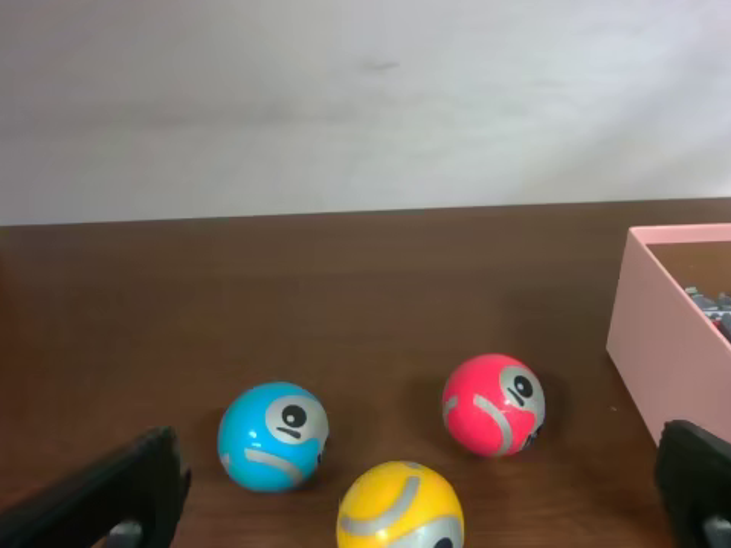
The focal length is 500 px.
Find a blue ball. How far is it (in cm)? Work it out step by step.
Position in the image: (273, 434)
Edges: (218, 436), (327, 436)
Apparent size = 327 − 218 = 109 px
True size ≈ 5.6 cm
Depth = focal length × true size ÷ apparent size = 500 × 5.6 ÷ 109 = 25.7 cm
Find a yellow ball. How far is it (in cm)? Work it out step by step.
Position in the image: (399, 507)
Edges: (341, 504), (460, 504)
Apparent size = 460 − 341 = 119 px
True size ≈ 5.3 cm
Depth = focal length × true size ÷ apparent size = 500 × 5.3 ÷ 119 = 22.3 cm
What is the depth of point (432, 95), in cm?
55.6
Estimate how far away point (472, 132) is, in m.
0.577
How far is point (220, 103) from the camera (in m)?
0.557
